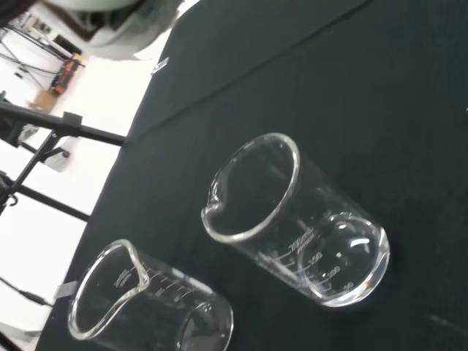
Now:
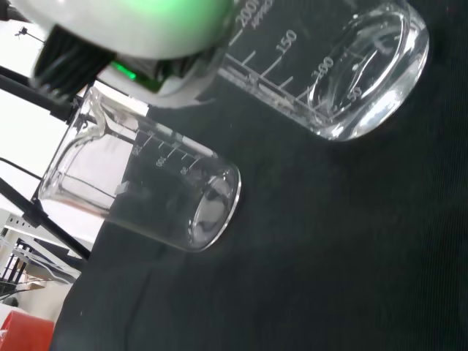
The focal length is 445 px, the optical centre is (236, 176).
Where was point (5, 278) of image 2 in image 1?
out of view
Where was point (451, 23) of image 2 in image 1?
[402, 240]
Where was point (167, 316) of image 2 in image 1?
out of view
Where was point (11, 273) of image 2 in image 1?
out of view
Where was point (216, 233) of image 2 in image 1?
out of view
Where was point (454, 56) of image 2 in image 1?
[406, 267]
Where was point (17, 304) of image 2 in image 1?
out of view
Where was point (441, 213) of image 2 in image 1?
out of view
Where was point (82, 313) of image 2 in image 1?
out of view
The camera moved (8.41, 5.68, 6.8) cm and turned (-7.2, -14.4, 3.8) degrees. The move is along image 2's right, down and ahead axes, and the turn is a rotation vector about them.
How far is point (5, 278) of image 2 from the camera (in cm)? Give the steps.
In image 1: out of view, so can't triangulate
Depth ≈ 304.0 cm
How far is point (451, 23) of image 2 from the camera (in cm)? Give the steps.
In image 1: (402, 240)
Lens distortion: small
Without the rotation = (402, 240) rotated by (7.2, 14.4, -3.8) degrees = (546, 172)
Shift in y = 172 − 23 = 149 px
Pixels from centre = 172 − 176 = -4 px
Depth = (focal length × move down − pixels from centre × move ahead) ÷ shift = (445 × 5.68 − (-4) × 6.8) ÷ 149 = (2527.6 − (-27.2)) ÷ 149 = 2554.8 ÷ 149 = 17.1 cm
